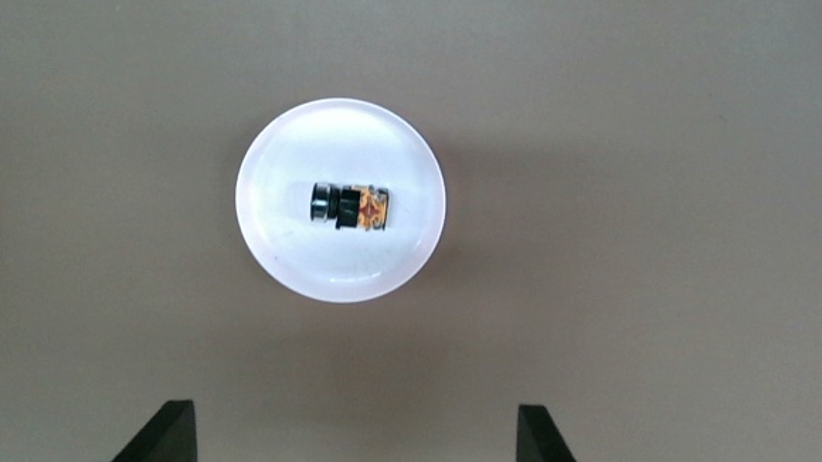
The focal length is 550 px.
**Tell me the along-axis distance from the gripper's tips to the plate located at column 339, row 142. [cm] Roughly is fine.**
33 centimeters ahead.

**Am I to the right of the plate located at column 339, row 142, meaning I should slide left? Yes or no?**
yes

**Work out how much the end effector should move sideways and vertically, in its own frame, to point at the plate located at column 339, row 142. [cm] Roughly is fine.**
Move 4 centimeters left and 9 centimeters up.

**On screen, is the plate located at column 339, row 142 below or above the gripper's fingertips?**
The plate located at column 339, row 142 appears above the gripper's fingertips in the image.

